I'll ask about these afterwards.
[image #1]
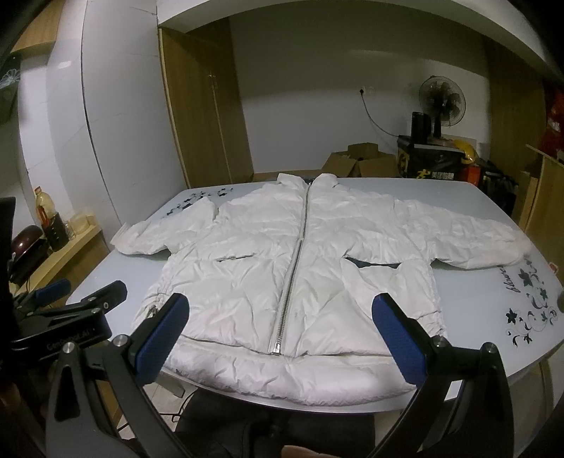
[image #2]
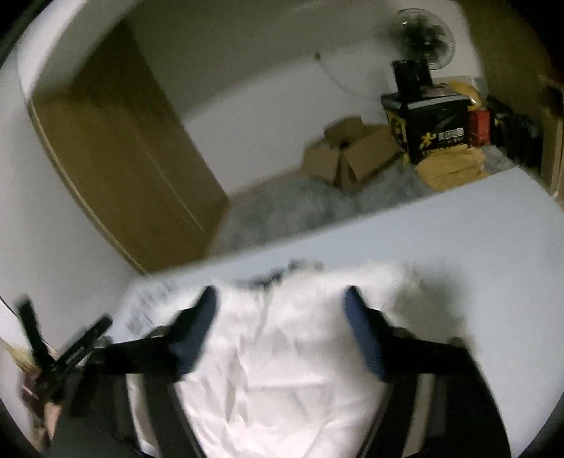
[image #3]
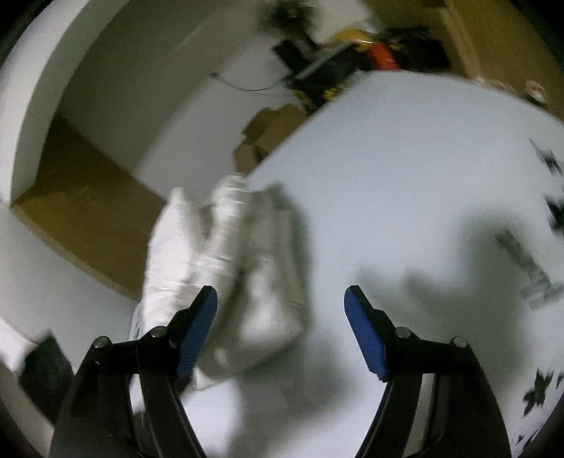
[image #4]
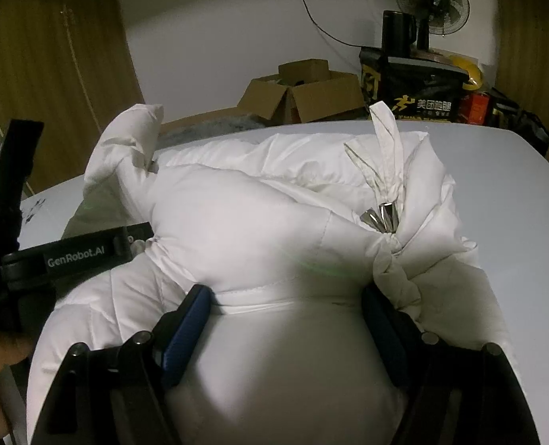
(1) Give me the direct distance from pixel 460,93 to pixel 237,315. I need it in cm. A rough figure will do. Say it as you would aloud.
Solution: one hundred fifty centimetres
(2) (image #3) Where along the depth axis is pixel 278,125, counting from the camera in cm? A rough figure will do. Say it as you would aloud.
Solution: one hundred twenty-one centimetres
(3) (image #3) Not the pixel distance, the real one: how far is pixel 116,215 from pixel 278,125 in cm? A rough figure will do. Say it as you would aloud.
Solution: one hundred twenty-two centimetres
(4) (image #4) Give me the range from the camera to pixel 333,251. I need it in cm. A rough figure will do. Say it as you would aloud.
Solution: ten centimetres
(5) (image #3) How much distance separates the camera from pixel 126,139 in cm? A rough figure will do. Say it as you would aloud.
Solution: one hundred thirty-seven centimetres
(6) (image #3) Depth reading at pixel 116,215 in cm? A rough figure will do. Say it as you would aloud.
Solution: one hundred sixteen centimetres
